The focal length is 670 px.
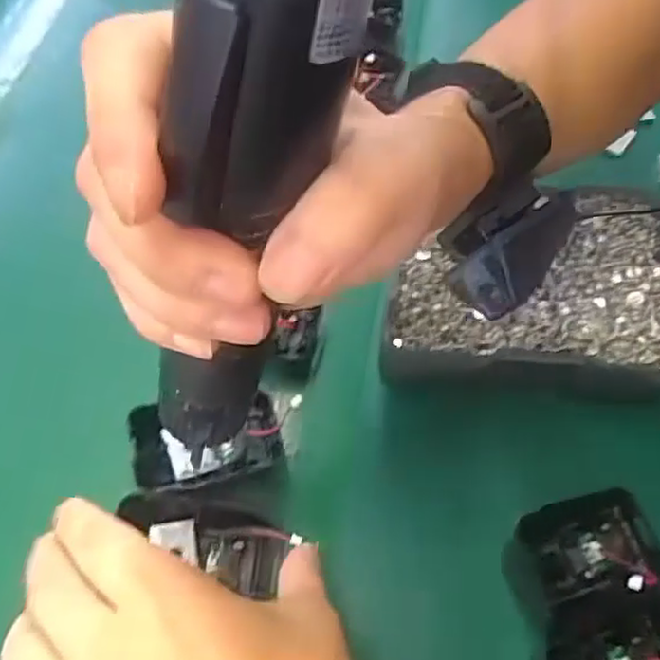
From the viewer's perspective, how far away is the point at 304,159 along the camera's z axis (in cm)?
16.4

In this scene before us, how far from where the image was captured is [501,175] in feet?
0.839

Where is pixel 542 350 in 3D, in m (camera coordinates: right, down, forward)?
(0.108, 0.008, 0.337)

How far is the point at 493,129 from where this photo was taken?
9.60 inches

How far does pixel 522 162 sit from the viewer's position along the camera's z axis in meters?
0.257

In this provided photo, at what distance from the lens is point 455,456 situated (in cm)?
39.3

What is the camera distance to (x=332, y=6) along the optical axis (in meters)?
0.121

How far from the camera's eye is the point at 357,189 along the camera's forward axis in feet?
0.499

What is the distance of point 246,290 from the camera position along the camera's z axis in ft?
0.544

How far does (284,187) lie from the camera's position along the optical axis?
6.61 inches

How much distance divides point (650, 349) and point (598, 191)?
0.096m

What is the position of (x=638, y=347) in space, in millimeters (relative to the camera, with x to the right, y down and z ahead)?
(158, 7, 336)

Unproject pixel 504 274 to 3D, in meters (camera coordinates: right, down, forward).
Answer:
(0.069, -0.023, 0.257)
